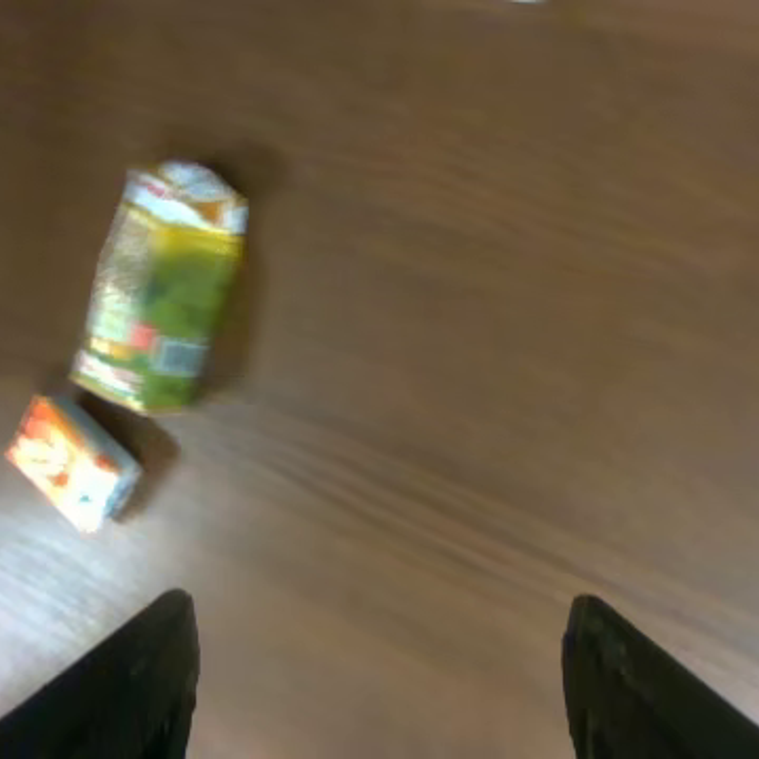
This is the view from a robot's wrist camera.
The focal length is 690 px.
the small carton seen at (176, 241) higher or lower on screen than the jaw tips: higher
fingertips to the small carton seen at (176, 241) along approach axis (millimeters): 301
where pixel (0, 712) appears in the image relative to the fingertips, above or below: below
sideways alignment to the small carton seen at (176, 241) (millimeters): left: 113
